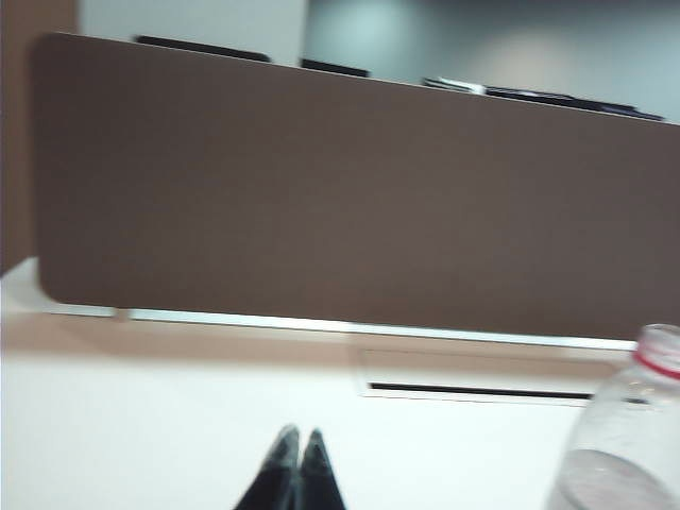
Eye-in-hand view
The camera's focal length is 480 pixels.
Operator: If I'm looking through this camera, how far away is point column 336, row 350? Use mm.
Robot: 653 mm
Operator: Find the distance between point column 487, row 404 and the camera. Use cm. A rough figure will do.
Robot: 58 cm
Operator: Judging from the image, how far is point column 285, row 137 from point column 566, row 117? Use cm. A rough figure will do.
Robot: 35 cm
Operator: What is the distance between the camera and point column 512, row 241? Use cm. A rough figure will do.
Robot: 67 cm
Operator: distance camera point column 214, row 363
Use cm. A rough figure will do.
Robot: 58 cm
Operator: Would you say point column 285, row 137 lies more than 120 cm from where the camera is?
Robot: No
